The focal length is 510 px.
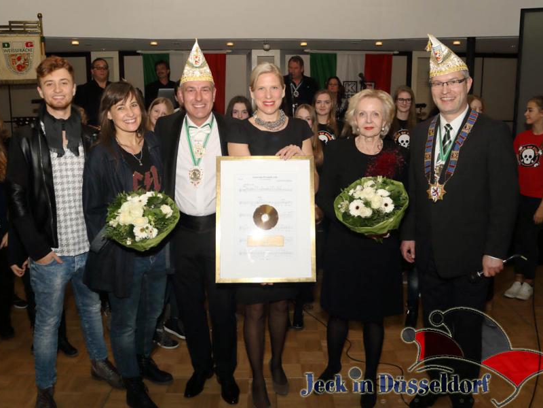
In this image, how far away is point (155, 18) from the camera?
7.50 m

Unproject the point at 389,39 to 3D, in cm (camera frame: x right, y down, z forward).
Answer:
(179, -248, 781)

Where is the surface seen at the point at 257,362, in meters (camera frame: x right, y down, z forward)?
(-0.08, 0.90, 2.92)

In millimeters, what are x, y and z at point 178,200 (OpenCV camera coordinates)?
(-517, -17, 2859)

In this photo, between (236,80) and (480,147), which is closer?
(480,147)

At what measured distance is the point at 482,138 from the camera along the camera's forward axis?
2.60 metres

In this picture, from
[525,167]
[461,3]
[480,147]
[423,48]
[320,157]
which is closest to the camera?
[480,147]

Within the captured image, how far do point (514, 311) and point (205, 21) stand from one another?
565 cm

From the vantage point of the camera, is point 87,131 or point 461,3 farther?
point 461,3

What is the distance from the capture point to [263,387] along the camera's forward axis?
9.67ft

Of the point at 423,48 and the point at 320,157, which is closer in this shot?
the point at 320,157

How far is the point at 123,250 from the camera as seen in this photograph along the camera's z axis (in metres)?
2.70

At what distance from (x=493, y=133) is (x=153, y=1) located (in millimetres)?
6178

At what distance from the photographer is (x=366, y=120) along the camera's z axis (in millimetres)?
2784

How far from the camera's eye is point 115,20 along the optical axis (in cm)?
745

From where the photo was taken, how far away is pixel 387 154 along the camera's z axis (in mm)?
2813

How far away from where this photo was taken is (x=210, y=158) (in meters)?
2.82

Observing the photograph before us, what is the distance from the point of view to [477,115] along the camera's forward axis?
267 cm

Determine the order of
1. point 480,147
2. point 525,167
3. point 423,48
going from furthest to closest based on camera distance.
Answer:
1. point 423,48
2. point 525,167
3. point 480,147

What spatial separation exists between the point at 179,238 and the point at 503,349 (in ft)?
8.23

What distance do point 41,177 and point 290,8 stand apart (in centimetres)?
585

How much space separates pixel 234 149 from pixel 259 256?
0.60 metres

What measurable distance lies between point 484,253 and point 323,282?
35.0 inches
